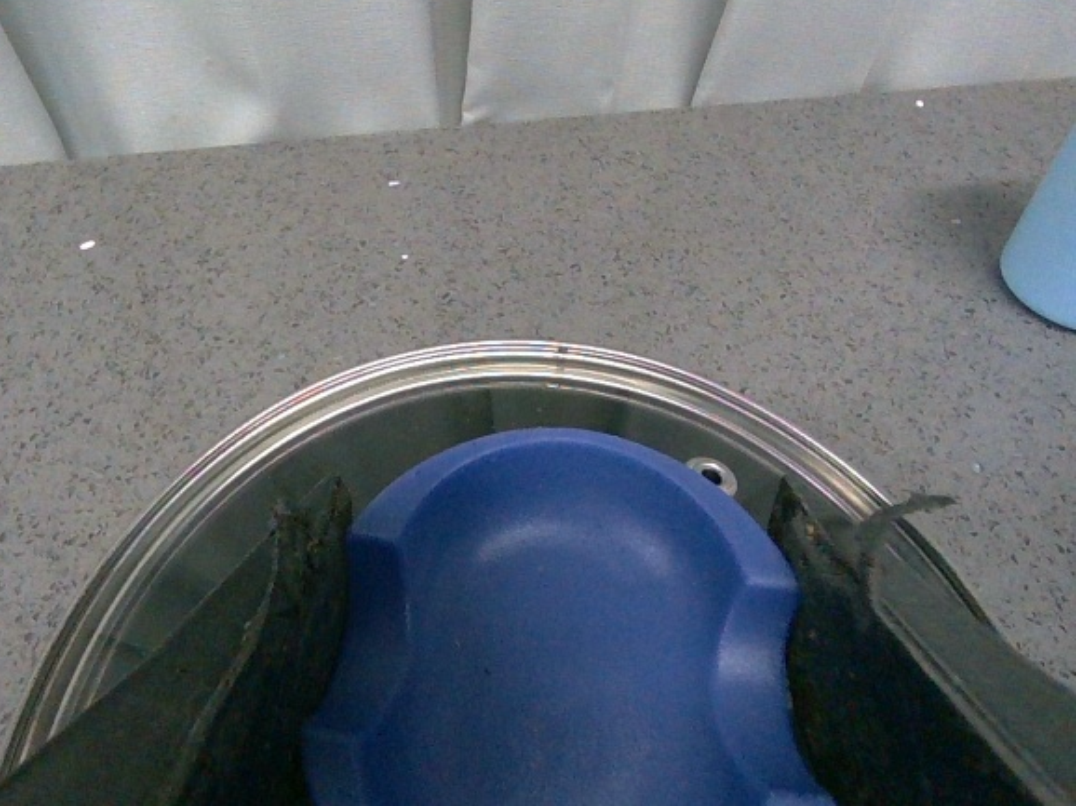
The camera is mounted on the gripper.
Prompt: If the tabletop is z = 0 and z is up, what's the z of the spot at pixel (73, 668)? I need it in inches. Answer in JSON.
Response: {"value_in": 3.5}

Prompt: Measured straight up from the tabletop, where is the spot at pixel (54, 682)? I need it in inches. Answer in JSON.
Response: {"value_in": 3.5}

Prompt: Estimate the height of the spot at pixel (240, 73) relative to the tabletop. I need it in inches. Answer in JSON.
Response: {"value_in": 1.4}

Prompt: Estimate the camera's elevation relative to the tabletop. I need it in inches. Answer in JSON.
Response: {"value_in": 8.6}

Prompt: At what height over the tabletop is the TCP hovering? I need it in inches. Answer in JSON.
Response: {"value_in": 5.0}

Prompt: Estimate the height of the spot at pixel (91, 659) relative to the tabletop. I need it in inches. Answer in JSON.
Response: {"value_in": 3.5}

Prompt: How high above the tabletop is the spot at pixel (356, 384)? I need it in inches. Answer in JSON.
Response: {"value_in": 3.6}

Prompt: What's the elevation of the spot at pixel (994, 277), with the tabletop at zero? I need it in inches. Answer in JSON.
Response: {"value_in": 0.0}

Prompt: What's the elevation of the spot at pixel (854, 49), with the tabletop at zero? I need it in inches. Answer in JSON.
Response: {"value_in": 1.1}

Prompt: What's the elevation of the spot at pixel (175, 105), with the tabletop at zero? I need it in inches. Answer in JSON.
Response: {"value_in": 0.7}

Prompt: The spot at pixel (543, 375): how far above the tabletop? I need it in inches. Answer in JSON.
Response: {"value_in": 3.7}

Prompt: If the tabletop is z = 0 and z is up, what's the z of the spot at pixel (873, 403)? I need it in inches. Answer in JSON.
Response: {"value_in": 0.0}

